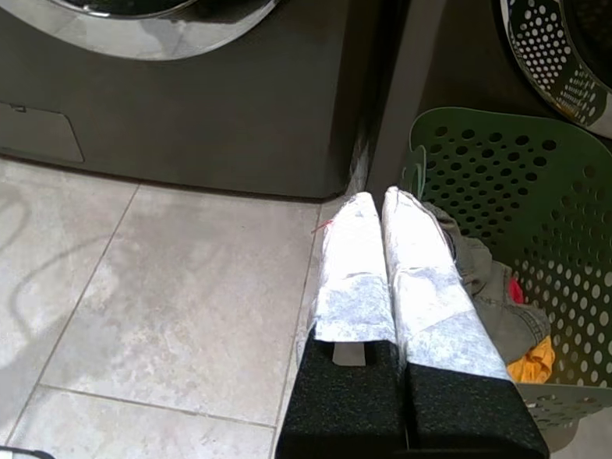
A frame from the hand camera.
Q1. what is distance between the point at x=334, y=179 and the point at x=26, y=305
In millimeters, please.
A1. 543 mm

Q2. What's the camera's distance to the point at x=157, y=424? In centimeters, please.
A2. 71.3 cm

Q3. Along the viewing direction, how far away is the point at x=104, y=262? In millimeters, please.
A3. 866 mm

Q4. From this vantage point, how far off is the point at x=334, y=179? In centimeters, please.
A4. 92.6 cm

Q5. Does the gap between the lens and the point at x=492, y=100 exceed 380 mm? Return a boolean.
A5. true

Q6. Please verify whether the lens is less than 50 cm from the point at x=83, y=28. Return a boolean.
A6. false

